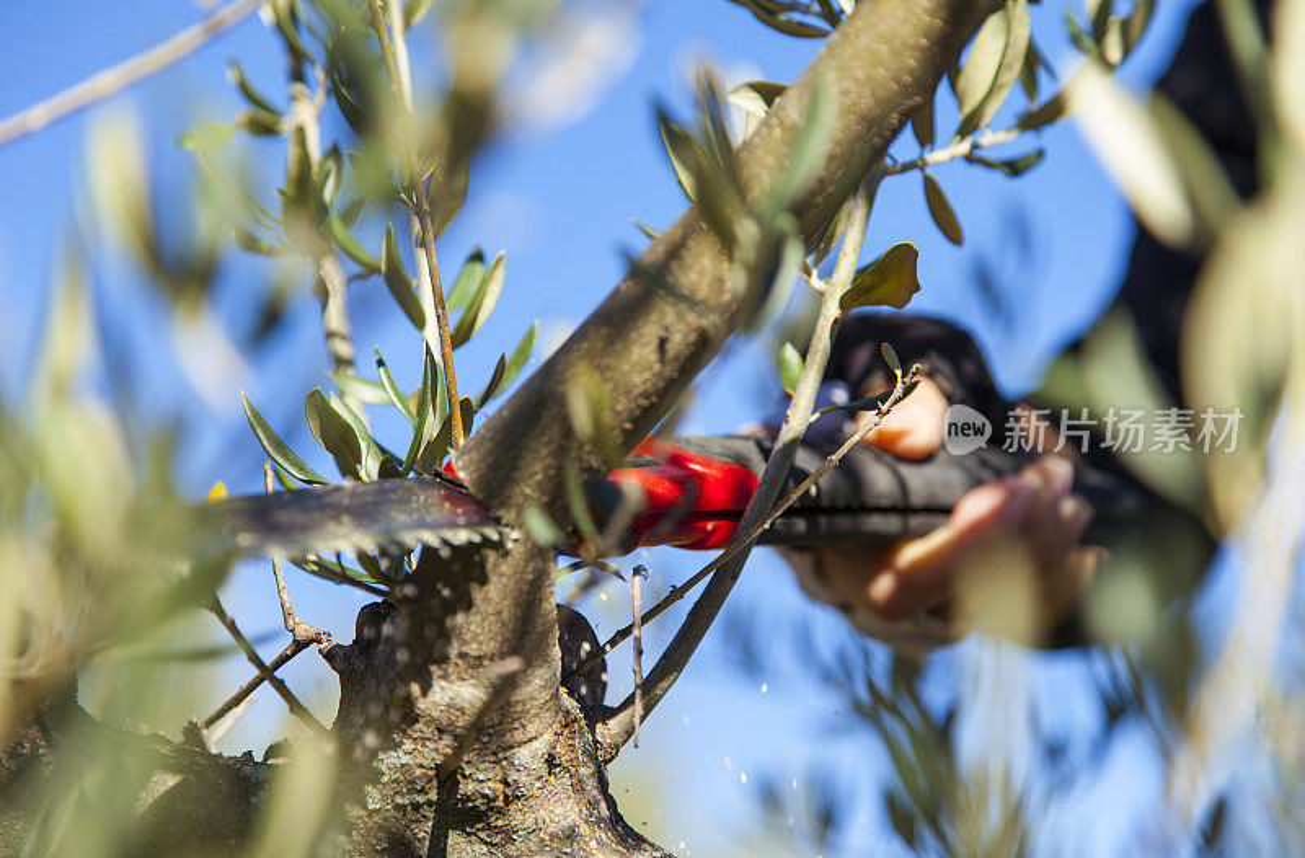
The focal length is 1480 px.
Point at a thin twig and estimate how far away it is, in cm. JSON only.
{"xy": [764, 491], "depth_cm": 58.7}
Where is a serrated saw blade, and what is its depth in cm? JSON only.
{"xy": [356, 517], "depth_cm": 49.7}
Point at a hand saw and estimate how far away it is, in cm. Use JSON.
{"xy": [659, 501], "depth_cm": 60.7}
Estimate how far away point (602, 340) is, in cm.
52.1
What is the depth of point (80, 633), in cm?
38.8
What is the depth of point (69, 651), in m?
0.387
